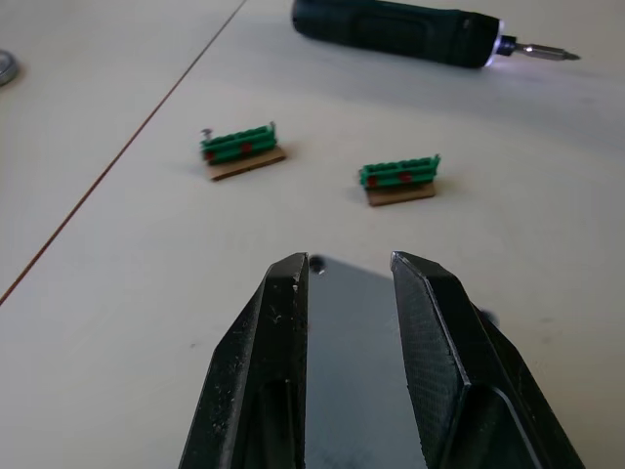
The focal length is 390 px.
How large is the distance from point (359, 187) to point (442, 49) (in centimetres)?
15.0

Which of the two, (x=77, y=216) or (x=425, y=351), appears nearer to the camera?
(x=425, y=351)

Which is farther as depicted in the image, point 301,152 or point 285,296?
point 301,152

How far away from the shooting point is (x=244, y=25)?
36.2 cm

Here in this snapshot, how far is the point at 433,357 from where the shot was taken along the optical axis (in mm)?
68

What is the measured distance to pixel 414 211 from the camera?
0.235 metres

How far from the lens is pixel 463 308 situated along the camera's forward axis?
0.069 meters

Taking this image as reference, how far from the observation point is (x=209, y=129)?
275 millimetres

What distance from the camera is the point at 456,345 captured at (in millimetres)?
62

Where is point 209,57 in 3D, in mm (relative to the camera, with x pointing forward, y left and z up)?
(330, 89, 153)

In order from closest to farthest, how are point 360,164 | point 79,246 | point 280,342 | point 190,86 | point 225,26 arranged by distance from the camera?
point 280,342, point 79,246, point 360,164, point 190,86, point 225,26

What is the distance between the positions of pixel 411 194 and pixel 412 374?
0.565ft

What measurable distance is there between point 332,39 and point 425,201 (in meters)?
0.178

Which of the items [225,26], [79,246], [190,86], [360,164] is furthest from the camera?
[225,26]

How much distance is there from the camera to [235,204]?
0.235 m

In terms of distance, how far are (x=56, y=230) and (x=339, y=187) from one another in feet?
0.558

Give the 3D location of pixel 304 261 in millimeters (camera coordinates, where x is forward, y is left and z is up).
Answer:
(89, 2, -6)

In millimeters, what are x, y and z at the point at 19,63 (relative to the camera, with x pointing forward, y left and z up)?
(320, 248, 143)

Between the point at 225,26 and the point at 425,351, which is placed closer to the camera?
the point at 425,351

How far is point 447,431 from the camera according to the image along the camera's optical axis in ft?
0.204

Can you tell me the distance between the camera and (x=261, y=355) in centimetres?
6.1

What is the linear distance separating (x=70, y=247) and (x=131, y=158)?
0.242 feet

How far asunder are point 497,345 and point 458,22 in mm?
300
